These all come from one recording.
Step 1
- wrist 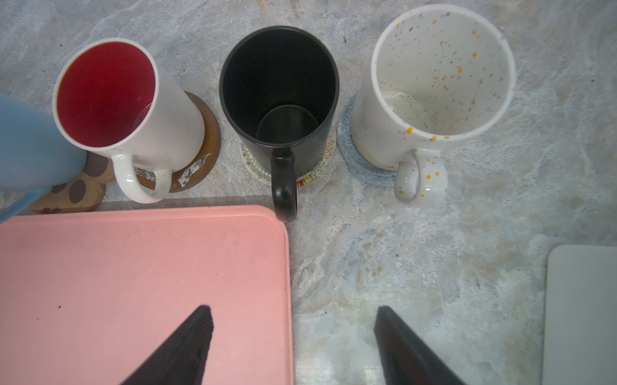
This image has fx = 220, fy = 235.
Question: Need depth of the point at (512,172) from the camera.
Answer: Roughly 9.7 inches

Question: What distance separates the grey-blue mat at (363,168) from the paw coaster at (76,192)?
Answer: Roughly 12.9 inches

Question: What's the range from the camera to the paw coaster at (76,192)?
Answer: Roughly 9.5 inches

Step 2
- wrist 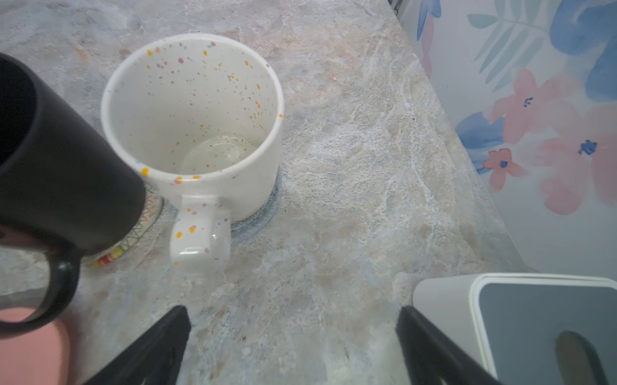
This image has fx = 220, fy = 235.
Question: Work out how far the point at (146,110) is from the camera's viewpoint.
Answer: Roughly 5.1 inches

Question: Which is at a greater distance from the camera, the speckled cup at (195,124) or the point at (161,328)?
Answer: The speckled cup at (195,124)

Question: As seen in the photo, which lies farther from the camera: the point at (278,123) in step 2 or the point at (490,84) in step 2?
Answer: The point at (490,84) in step 2

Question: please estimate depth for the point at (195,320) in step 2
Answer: Roughly 6.4 inches

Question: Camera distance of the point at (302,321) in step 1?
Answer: Roughly 8.9 inches

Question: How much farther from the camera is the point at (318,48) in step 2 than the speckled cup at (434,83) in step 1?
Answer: 3.4 inches

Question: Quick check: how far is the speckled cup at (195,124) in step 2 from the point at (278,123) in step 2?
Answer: Roughly 4.0 inches

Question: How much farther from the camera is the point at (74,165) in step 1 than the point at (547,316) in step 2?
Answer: 3.3 inches

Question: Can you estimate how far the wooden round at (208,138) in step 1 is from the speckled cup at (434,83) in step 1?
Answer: Roughly 9.1 inches

